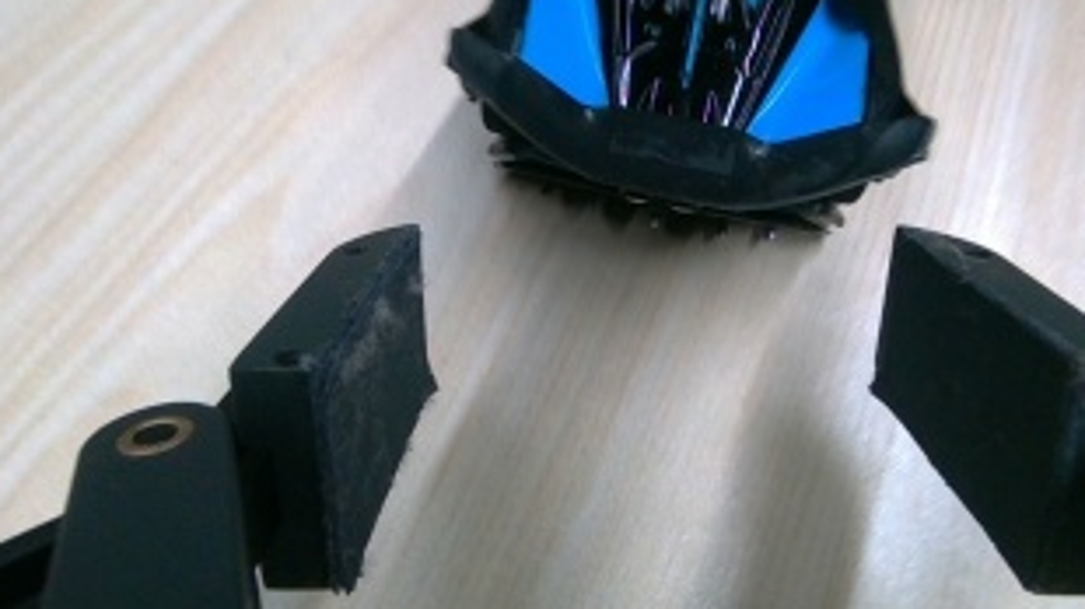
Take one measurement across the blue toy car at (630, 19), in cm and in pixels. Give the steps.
True span ~ 5.3 cm
Edge pixels: (477, 19), (890, 19)
Span in the image = 890 - 477 = 413 px
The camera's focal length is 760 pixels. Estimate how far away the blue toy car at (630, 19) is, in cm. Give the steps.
Distance = focal length * true span / span in the image = 760 * 5.3 / 413 = 9.8 cm
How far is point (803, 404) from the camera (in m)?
0.118
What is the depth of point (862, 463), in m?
0.114
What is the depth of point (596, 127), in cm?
9.1
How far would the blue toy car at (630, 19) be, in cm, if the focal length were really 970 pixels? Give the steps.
Distance = focal length * true span / span in the image = 970 * 5.3 / 413 = 12.4 cm
